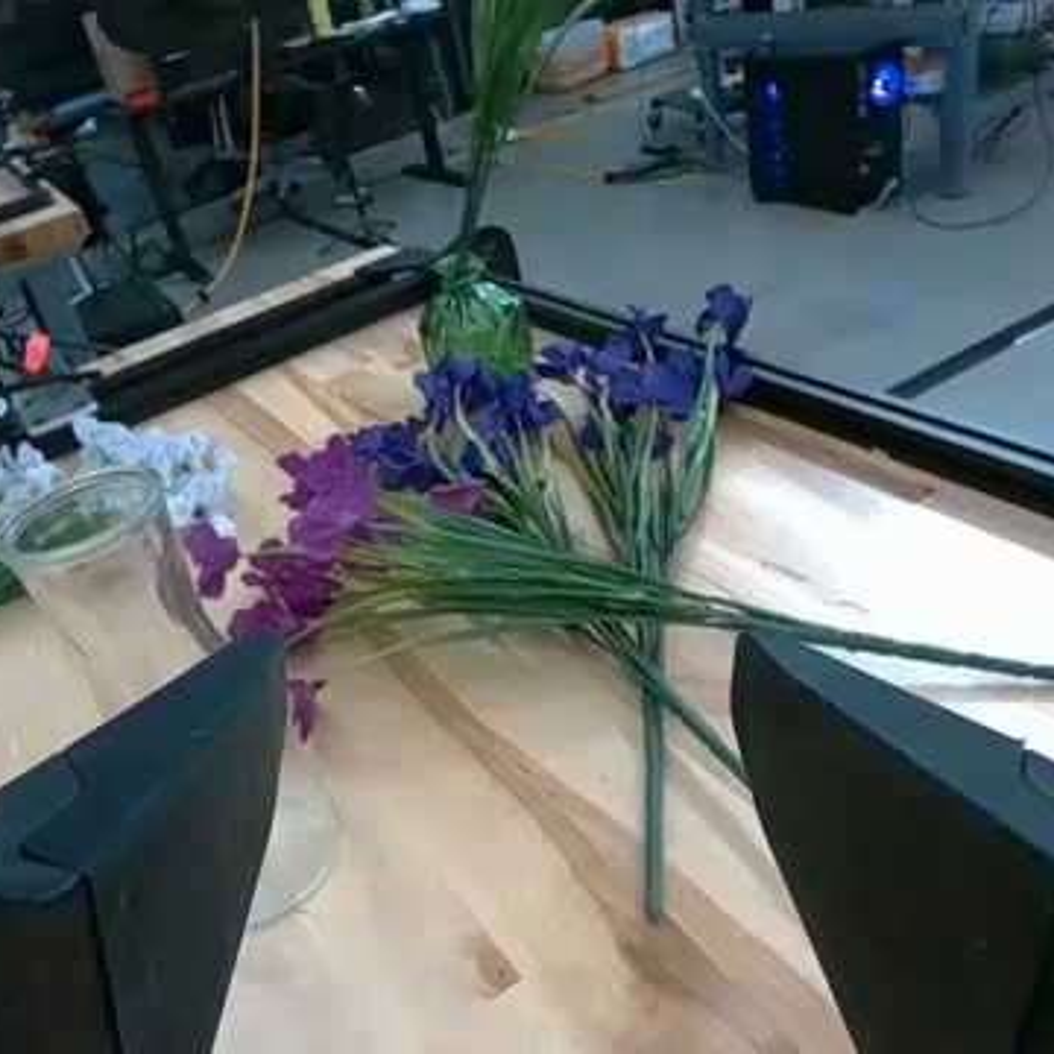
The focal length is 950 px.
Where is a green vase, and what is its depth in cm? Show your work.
Position in the image: (478, 326)
Edge pixels: (423, 314), (525, 314)
Size in pixels = 525 − 423 = 102 px
True size ≈ 6.1 cm
Depth = focal length × true size / size in pixels = 950 × 6.1 / 102 = 56.8 cm
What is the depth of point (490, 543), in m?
0.367
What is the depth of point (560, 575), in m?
0.353
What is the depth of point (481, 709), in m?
0.353
